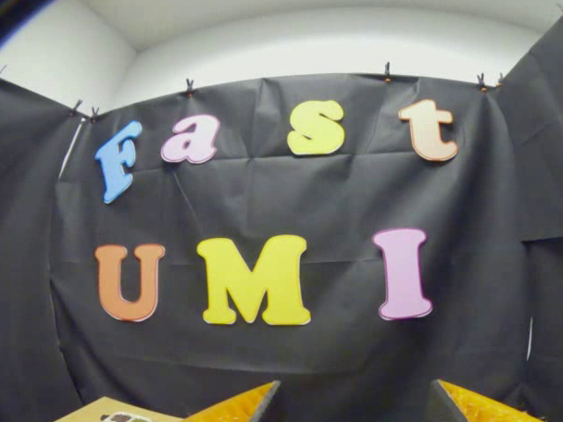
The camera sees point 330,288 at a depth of 85.2 cm.
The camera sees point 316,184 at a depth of 94.0 cm.
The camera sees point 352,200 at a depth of 90.7 cm.
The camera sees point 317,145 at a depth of 97.0 cm.
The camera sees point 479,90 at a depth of 89.6 cm.
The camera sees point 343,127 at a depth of 97.6 cm.
